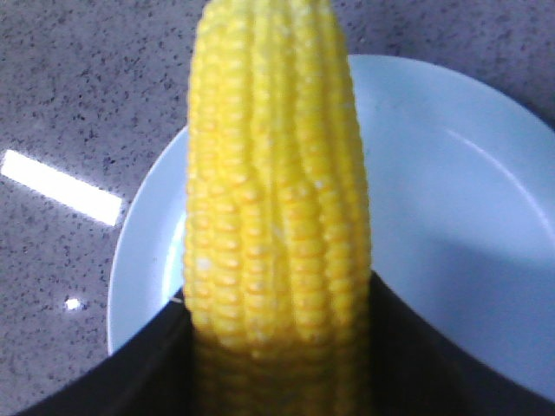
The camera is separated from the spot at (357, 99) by 0.156 metres.
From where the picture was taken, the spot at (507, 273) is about 0.144 metres away.
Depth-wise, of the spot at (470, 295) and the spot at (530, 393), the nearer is the spot at (530, 393).
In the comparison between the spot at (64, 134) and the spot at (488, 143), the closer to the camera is the spot at (488, 143).
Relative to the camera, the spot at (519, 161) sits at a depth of 0.137 metres.
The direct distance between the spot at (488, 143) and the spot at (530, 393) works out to 0.096 metres.
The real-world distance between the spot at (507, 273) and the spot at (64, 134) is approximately 0.220 metres.
